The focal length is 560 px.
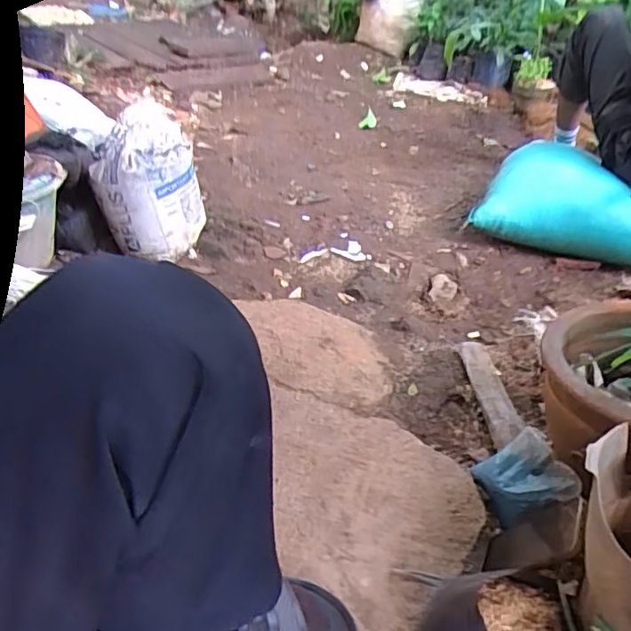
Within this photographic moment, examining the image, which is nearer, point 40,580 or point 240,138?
point 40,580

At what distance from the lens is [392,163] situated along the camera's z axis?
1.906 metres

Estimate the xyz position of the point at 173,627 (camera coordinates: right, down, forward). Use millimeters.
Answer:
(-104, 229, 409)

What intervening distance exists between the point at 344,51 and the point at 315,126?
680mm

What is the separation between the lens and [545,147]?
1.591 meters

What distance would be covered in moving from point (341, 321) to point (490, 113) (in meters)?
1.549

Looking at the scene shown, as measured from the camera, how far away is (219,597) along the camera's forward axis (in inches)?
16.91

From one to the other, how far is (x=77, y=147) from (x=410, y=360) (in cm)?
81.9

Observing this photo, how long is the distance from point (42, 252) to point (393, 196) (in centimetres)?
103.0

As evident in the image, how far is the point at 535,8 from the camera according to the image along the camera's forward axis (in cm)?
233.4

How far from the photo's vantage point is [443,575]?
0.696 metres

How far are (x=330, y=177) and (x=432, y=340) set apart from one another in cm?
81.6

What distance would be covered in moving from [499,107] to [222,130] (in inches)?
45.02

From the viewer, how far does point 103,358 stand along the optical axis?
9.63 inches

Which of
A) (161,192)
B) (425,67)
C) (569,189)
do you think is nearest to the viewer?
(161,192)

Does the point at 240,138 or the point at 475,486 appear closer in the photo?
the point at 475,486

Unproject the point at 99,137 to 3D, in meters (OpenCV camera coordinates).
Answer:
(-0.550, -0.455, 1.425)

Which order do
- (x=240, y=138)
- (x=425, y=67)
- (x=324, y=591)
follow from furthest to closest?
(x=425, y=67) > (x=240, y=138) > (x=324, y=591)

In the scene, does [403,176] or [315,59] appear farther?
[315,59]

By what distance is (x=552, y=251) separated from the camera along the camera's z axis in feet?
4.825

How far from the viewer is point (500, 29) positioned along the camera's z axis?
7.393 ft

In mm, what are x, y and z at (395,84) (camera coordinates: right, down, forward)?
(343, -996, 2409)

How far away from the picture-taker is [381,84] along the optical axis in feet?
8.043
